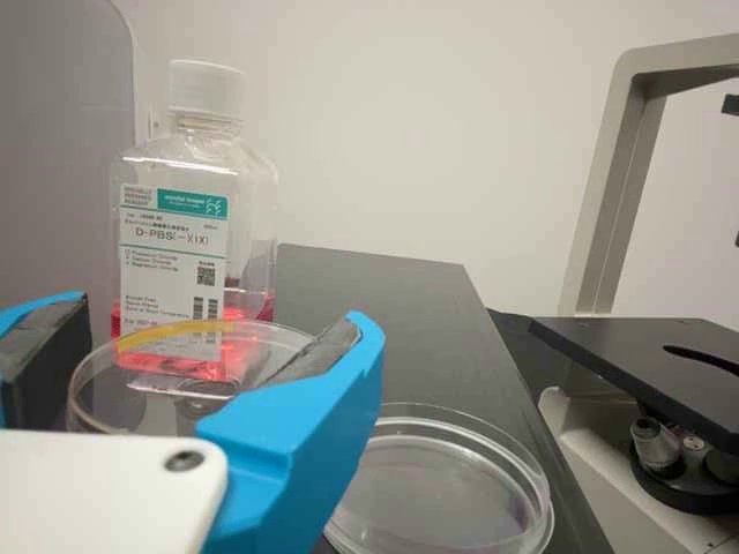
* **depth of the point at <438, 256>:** 1.067 meters
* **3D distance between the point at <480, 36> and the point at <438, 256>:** 0.428 meters
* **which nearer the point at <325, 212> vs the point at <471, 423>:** The point at <471, 423>
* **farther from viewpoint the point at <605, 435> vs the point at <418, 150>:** The point at <418, 150>
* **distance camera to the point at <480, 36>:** 0.944 meters
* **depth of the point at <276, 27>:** 0.965 meters
